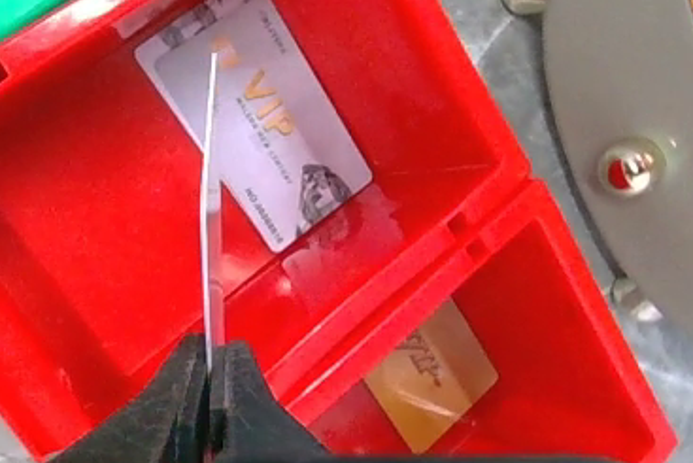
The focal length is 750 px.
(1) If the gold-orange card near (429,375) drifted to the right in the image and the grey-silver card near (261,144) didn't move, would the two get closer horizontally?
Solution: no
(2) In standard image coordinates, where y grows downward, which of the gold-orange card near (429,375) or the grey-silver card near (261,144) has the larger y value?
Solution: the gold-orange card
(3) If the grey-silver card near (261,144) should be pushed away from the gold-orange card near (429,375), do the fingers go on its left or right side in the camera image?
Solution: right
